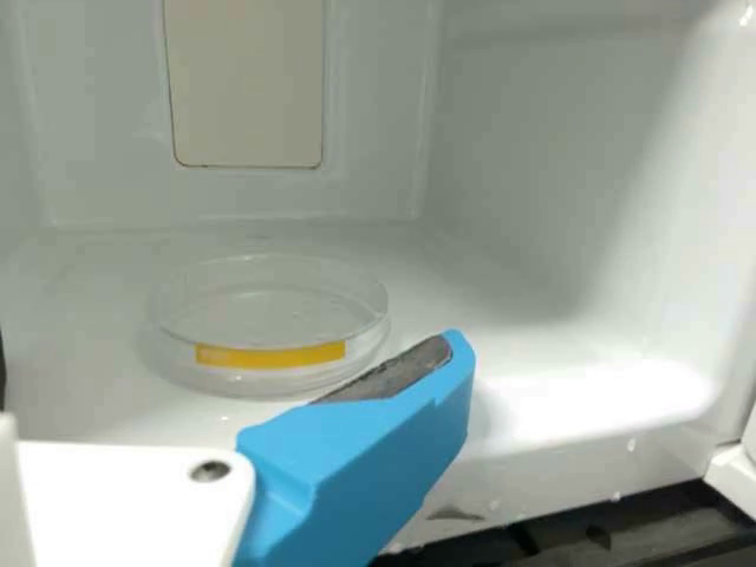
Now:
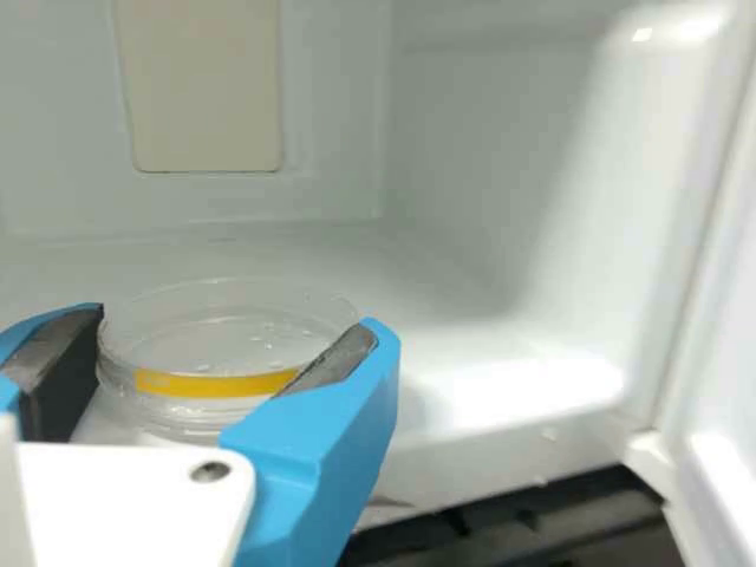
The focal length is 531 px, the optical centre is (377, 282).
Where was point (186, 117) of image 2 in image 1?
[226, 109]
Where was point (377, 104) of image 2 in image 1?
[421, 100]
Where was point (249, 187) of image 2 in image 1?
[287, 183]
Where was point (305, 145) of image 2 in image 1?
[345, 141]
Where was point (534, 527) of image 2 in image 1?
[608, 546]
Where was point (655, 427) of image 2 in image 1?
[741, 440]
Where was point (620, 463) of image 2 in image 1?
[699, 479]
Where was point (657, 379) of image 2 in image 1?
[744, 390]
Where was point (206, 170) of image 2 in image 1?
[244, 165]
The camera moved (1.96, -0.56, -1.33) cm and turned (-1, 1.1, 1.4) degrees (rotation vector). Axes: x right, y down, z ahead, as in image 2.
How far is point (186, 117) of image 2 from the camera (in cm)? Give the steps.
In image 1: (226, 109)
Lens distortion: small
With the camera's turn undone = (226, 109) rotated by (1, -1.1, -1.4) degrees = (210, 102)
Shift in x = 210 - 186 = 24 px
Pixels from centre = 210 - 377 = -167 px
Depth = (focal length × move right - pixels from centre × move ahead) / shift = (531 × 1.96 - (-167) × (-1.33)) / 24 = (1040.76 - 222.11) / 24 = 818.65 / 24 = 34.1 cm
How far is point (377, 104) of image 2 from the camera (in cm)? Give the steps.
In image 1: (421, 100)
Lens distortion: small
With the camera's turn undone = (421, 100) rotated by (1, -1.1, -1.4) degrees = (406, 89)
Shift in x = 406 - 377 = 29 px
Pixels from centre = 406 - 377 = 29 px
Depth = (focal length × move right - pixels from centre × move ahead) / shift = (531 × 1.96 - 29 × (-1.33)) / 29 = (1040.76 - (-38.57)) / 29 = 1079.33 / 29 = 37.2 cm
